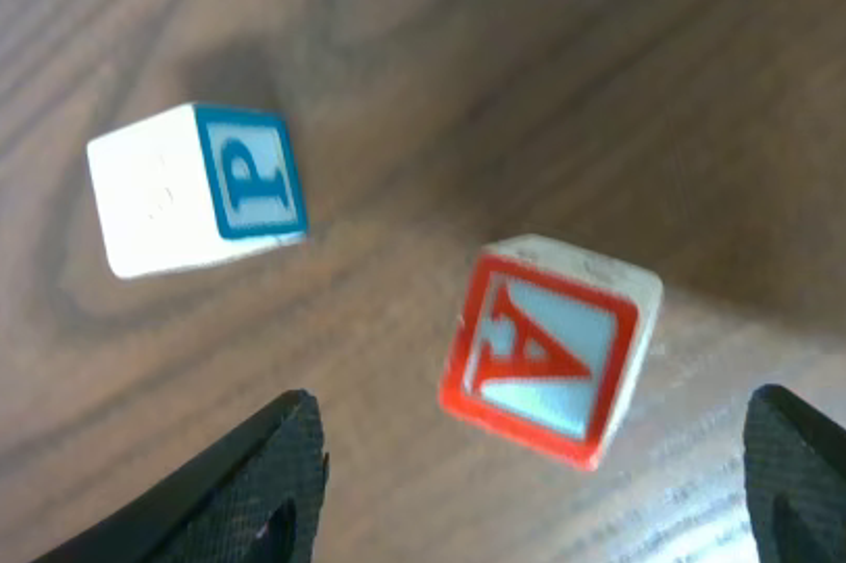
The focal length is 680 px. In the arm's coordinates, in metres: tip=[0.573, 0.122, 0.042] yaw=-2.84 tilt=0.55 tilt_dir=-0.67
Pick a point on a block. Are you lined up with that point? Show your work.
Block: at (194, 182)
Going straight down, the gripper lands at: (558, 408)
Offset right in the image: about -0.076 m
Offset up in the image: about 0.037 m
Image right, in the arm's axes = (cos(yaw), sin(yaw)) = (cos(-2.84), sin(-2.84)) = (-0.955, -0.297)
Image up, in the arm's axes = (-sin(yaw), cos(yaw)) = (0.297, -0.955)
Move = offset right * image right + offset up * image up = -0.076 * (-0.955, -0.297) + 0.037 * (0.297, -0.955) = (0.084, -0.013) m
Goal = tip + move = (0.573, 0.122) + (0.084, -0.013) = (0.657, 0.109) m
Length of the move = sqrt(0.084^2 + (-0.013)^2) = 0.085 m
Lined up (within 0.02 m)? 0.085 >= 0.02, so no
